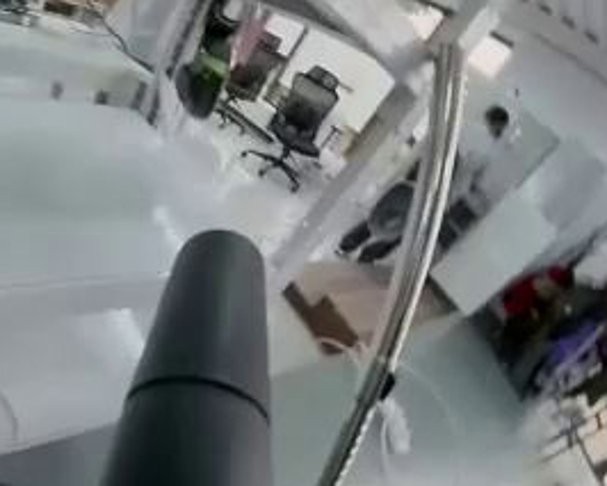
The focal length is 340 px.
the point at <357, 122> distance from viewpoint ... 168 inches.
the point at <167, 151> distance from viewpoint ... 28 inches.
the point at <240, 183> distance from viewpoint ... 115 inches.
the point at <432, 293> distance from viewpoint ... 117 inches.
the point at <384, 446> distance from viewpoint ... 39 inches.
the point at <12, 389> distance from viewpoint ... 19 inches.
